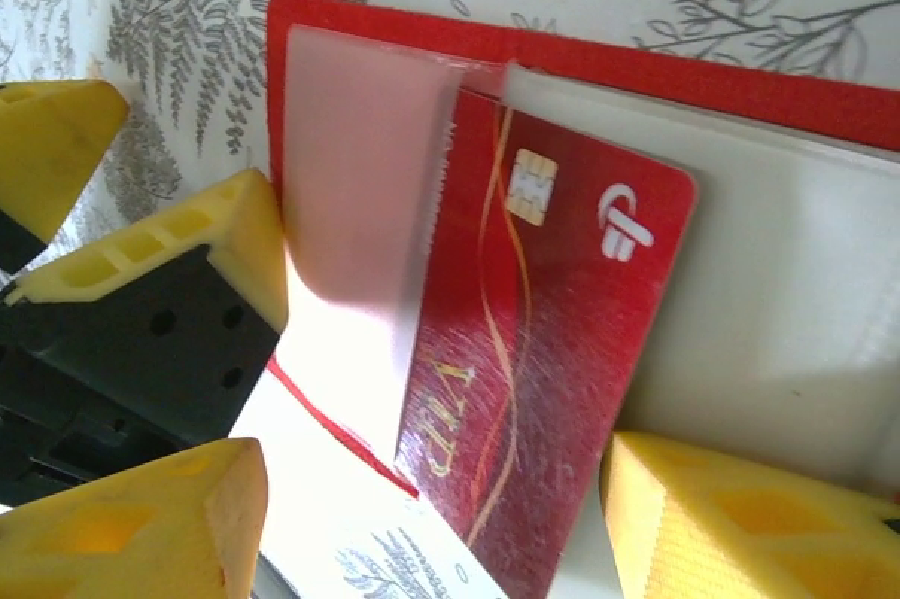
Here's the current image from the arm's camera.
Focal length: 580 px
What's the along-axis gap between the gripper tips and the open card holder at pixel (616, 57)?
Something like 0.024 m.
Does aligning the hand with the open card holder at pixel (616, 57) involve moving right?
yes
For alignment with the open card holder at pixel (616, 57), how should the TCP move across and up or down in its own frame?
Shift 0.028 m to the right and 0.060 m up.
